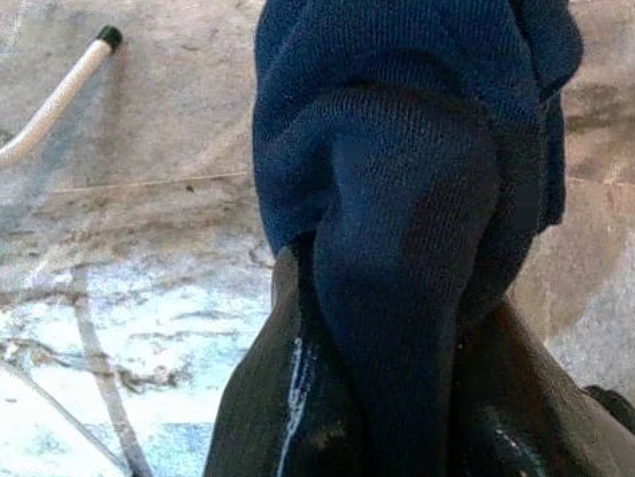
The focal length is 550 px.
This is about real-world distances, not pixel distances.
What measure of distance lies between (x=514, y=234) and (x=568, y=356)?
0.599m

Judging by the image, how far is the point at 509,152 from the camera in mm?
64

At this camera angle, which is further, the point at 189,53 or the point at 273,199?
the point at 189,53

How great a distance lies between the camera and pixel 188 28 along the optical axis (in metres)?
0.710

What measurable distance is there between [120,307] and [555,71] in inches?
27.93

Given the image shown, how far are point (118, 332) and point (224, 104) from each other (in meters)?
0.323

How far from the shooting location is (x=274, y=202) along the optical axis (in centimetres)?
8.6

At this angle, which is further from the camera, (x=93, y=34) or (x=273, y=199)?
(x=93, y=34)

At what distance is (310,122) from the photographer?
7.1 cm

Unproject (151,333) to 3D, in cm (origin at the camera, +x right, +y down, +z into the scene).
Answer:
(-21.0, 12.1, 69.9)

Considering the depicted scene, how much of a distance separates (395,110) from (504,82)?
0.015 meters

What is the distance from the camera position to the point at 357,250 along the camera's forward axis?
6.0cm

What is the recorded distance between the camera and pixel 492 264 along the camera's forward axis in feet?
0.215

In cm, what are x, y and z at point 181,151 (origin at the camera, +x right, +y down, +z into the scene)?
(-17.3, -11.2, 70.2)

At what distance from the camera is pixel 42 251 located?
0.744 metres

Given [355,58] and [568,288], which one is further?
[568,288]

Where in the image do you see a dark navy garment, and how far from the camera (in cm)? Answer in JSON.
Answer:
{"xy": [412, 106], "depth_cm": 6.3}

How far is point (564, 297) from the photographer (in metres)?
0.595
